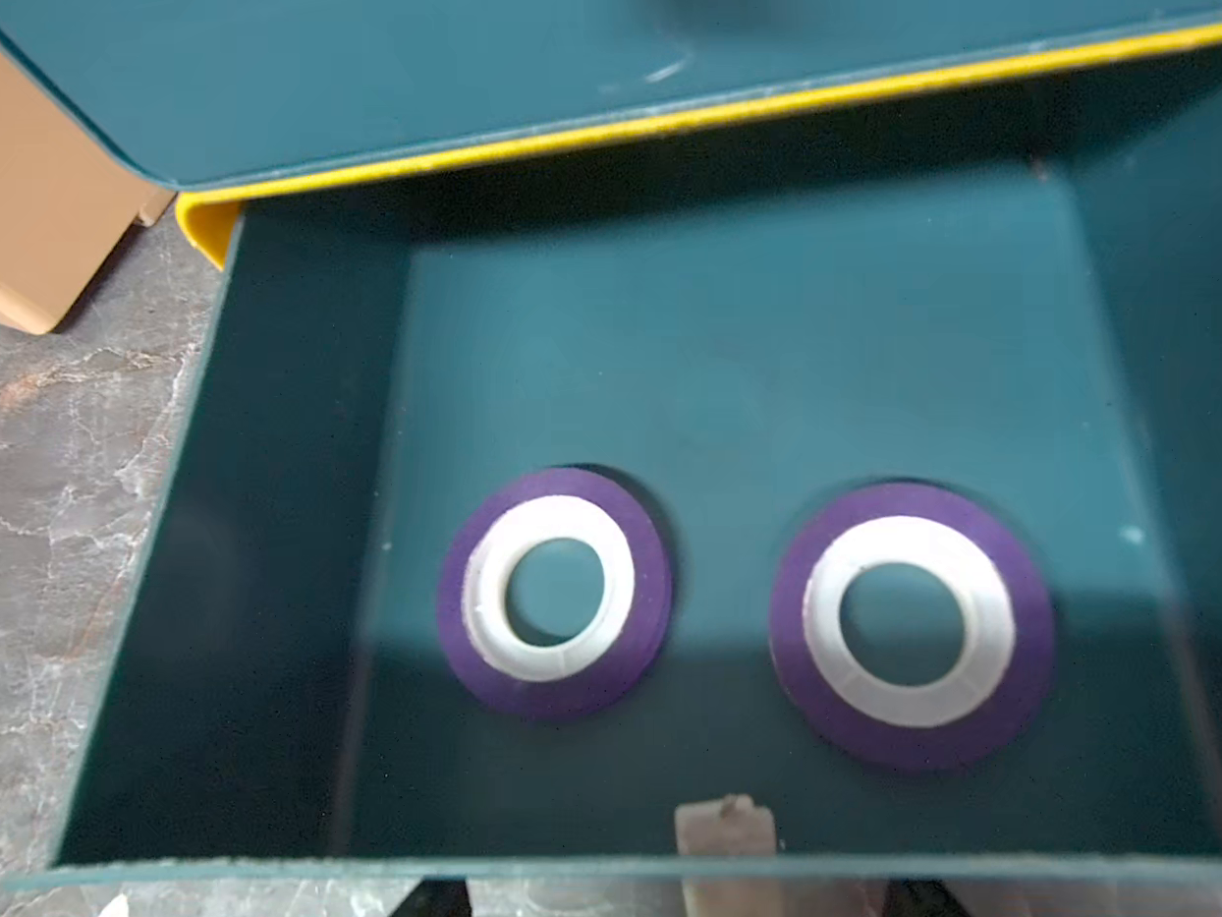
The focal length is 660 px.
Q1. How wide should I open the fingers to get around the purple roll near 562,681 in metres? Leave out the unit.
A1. 0.053

